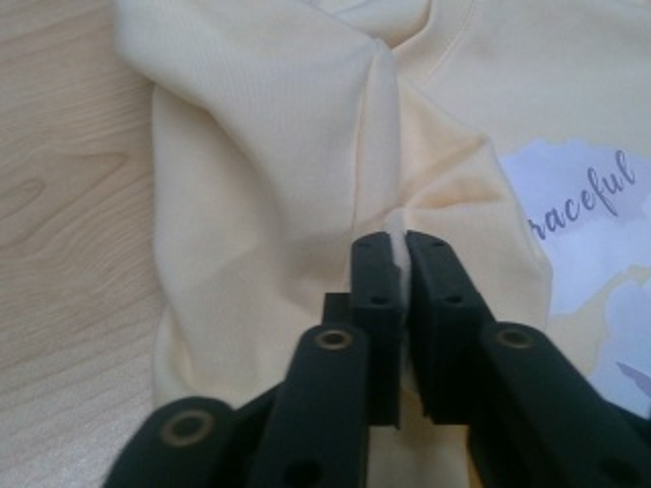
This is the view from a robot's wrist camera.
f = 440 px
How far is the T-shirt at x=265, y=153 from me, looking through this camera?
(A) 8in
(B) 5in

(B)

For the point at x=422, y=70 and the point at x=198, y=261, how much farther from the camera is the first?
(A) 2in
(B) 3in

(A)

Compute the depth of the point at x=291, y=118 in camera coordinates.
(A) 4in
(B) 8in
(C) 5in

(C)

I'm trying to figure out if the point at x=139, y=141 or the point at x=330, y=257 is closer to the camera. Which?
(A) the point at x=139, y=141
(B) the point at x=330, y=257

(B)

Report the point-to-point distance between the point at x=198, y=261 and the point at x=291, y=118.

2in

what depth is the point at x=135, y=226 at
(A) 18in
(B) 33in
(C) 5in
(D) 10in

(C)

